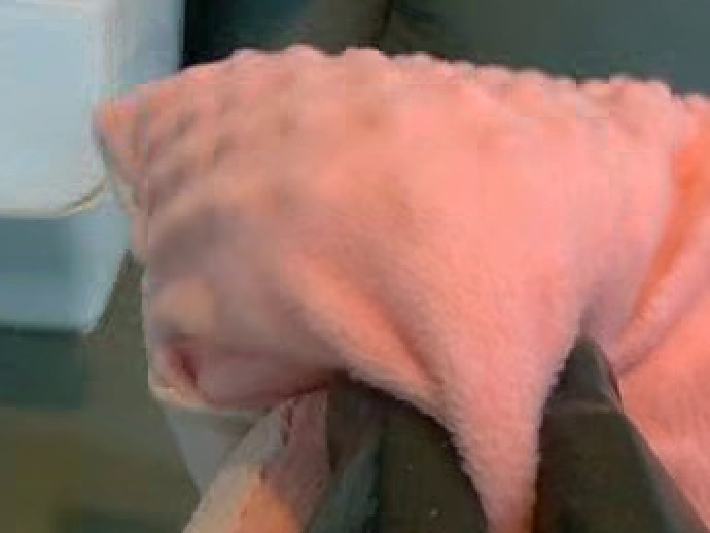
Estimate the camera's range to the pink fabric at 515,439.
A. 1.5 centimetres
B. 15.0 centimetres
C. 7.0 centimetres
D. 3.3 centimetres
C
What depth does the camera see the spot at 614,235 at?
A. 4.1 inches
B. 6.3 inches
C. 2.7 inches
A
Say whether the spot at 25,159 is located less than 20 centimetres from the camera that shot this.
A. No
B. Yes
A
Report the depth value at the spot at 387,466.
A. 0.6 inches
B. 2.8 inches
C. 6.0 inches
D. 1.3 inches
B
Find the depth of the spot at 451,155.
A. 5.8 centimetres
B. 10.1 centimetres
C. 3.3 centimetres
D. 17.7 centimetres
B
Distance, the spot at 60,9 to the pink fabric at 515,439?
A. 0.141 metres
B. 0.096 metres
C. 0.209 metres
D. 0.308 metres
D
